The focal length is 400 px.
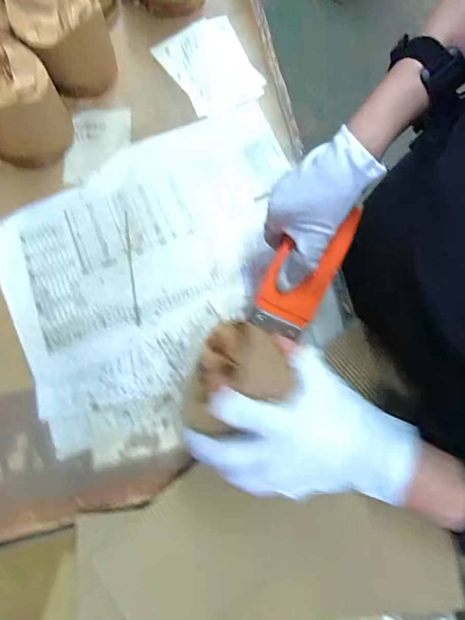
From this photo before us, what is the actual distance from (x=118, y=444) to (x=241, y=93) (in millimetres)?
467

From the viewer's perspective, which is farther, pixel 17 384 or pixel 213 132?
pixel 213 132

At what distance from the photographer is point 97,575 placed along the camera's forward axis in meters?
0.42

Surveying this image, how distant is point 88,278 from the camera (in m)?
0.47

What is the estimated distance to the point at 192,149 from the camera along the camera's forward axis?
0.52m

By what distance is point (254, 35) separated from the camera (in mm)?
544

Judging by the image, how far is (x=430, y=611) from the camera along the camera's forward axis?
0.41m

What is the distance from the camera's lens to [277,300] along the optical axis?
0.39 meters

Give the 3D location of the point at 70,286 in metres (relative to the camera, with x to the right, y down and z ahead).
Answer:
(-0.187, -0.031, 0.473)

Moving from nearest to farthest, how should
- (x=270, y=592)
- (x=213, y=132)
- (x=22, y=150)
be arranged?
(x=270, y=592) < (x=22, y=150) < (x=213, y=132)

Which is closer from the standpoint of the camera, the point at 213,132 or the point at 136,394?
the point at 136,394

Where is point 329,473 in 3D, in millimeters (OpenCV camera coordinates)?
(76, 122, 321)

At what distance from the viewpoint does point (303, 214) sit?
0.34m

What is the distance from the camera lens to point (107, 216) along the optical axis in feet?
1.62

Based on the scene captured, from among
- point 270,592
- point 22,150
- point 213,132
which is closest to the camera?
point 270,592

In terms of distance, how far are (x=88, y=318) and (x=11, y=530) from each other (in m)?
0.22

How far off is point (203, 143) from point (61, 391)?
35.1 centimetres

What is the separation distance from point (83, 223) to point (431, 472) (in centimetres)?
44.5

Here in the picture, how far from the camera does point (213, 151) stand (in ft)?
1.70

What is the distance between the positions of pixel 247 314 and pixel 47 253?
250 millimetres

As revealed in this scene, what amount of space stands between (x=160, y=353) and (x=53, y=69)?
1.225 feet

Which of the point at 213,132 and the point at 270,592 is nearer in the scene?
the point at 270,592

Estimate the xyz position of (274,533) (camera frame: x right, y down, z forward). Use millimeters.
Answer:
(46, 227, 445)
